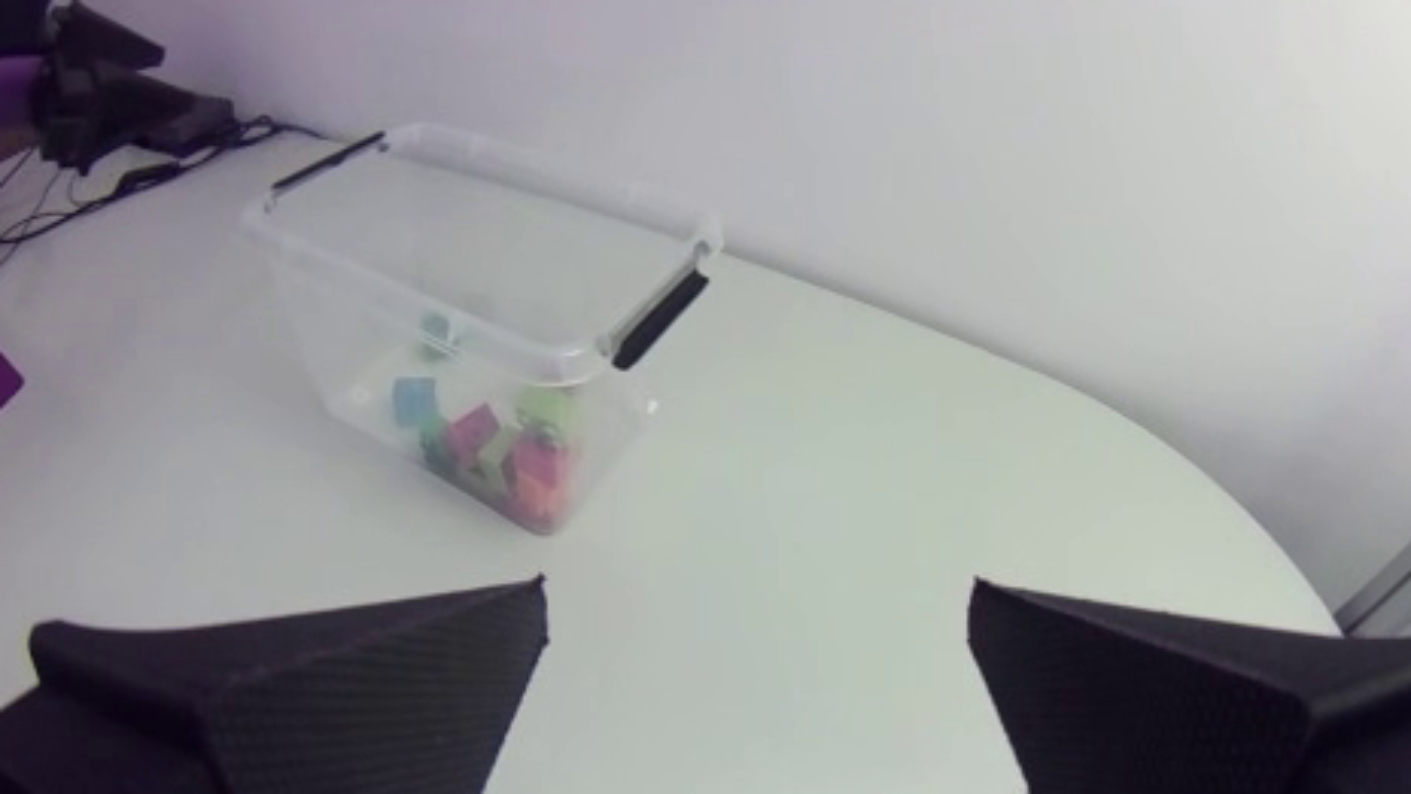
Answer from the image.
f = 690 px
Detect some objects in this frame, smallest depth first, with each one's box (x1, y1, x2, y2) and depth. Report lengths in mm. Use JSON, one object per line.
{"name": "colorful toy block", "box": [517, 386, 581, 447], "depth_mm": 349}
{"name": "colorful toy block", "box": [511, 435, 572, 490], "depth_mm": 382}
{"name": "colorful toy block", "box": [447, 405, 502, 468], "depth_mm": 393}
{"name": "colorful toy block", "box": [392, 377, 441, 429], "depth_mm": 396}
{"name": "colorful toy block", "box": [477, 426, 520, 493], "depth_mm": 400}
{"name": "colorful toy block", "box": [514, 472, 566, 526], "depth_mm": 414}
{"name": "colorful toy block", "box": [420, 417, 459, 481], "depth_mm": 429}
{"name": "clear plastic storage bin", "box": [246, 125, 721, 532], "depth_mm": 535}

